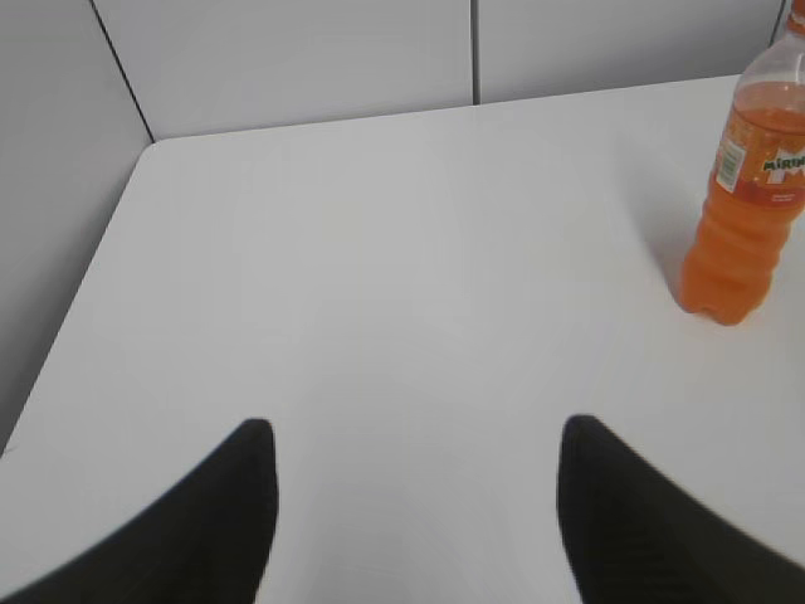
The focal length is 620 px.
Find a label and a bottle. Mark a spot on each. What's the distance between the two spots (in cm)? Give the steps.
Label: pixel (759, 160), depth ~ 38.0 cm
Bottle: pixel (756, 195), depth ~ 39.4 cm
Gap across the image ~ 2.1 cm
Depth gap = 39.4 - 38.0 = 1.4 cm
Straight-line distance = sqrt(gap across the image**2 + depth gap**2) = sqrt(2.1**2 + 1.4**2) = 2.5 cm
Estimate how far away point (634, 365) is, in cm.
43.6
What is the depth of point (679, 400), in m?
0.412
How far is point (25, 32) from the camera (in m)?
0.541
